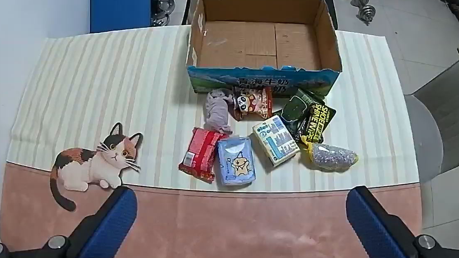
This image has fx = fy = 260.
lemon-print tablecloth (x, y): Not in frame
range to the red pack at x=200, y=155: 525 mm
